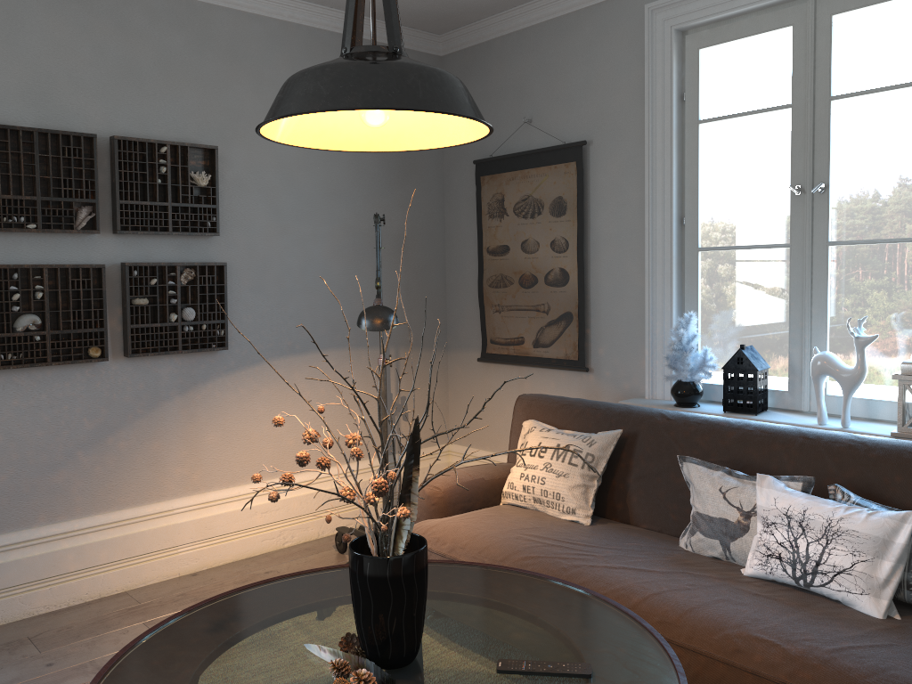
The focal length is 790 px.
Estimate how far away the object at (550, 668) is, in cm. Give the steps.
Edge pixels: (496, 665), (592, 671)
Real span ≈ 21.1 cm
Span in the image = √((592 − 496)² + (671 − 665)²) = 96 px
Depth = focal length × real span ÷ span in the image = 790 × 21.1 ÷ 96 = 173.6 cm
